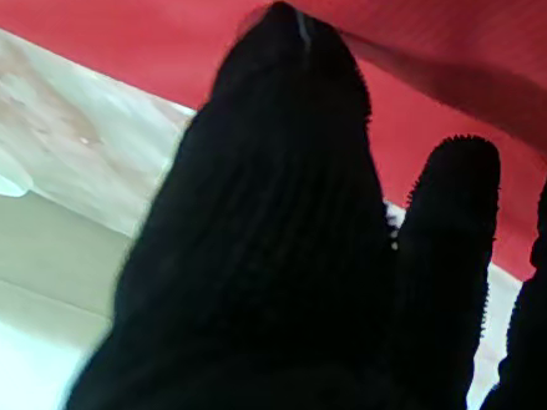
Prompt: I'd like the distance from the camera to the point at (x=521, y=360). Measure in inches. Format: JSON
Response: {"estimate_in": 4.5}

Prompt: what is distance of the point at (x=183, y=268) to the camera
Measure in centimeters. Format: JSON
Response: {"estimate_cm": 6.7}

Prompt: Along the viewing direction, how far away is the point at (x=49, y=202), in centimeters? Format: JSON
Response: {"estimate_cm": 65.7}

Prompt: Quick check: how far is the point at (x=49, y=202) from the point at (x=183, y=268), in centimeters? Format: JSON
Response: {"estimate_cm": 61.4}

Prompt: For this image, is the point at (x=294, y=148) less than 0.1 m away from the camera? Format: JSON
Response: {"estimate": true}

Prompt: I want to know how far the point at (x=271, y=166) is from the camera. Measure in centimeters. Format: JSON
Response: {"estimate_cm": 7.0}

